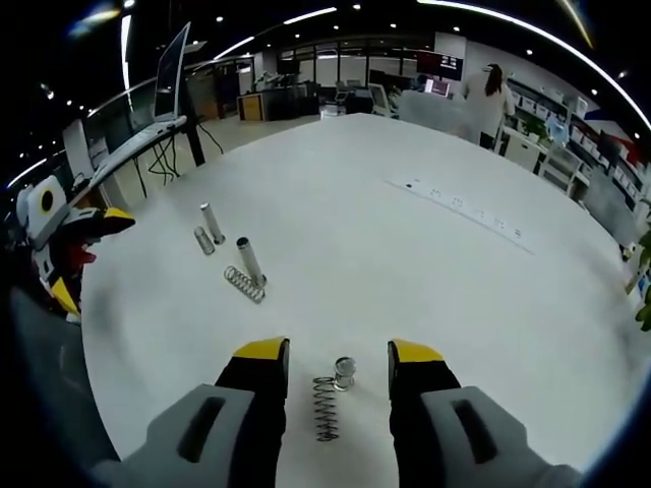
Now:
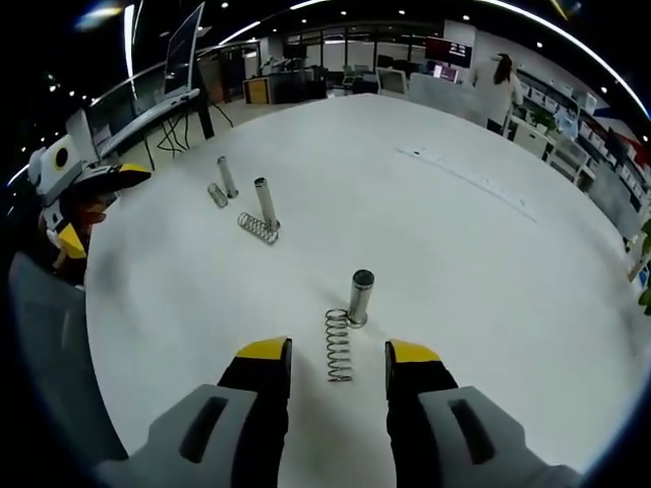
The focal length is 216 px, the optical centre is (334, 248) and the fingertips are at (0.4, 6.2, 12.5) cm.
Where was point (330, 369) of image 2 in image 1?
[318, 431]
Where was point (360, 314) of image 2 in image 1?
[347, 379]
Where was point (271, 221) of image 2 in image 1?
[256, 277]
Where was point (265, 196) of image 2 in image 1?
[249, 257]
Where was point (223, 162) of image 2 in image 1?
[207, 210]
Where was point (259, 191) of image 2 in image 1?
[243, 253]
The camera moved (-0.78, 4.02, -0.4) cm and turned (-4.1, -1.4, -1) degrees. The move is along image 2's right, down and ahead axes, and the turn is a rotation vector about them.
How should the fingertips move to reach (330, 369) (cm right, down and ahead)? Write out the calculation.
Match in image 1: (318, 431)
Lens distortion: too large to triangulate
Depth by eye ≈ 13.1 cm
Right of the camera ≈ -0.2 cm
Down from the camera ≈ 8.3 cm
From the fingertips = (right, down, depth) − fingertips = (-0.2, 8.3, 13.1) − (0.4, 6.2, 12.5) = (-0.6, 2.1, 0.6) cm
Between the fingers? no
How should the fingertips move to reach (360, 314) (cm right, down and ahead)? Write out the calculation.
Match in image 1: (347, 379)
Lens distortion: too large to triangulate
Depth by eye ≈ 14.1 cm
Right of the camera ≈ 1.8 cm
Down from the camera ≈ 4.5 cm
From the fingertips = (right, down, depth) − fingertips = (1.8, 4.5, 14.1) − (0.4, 6.2, 12.5) = (1.4, -1.7, 1.6) cm
Between the fingers? no
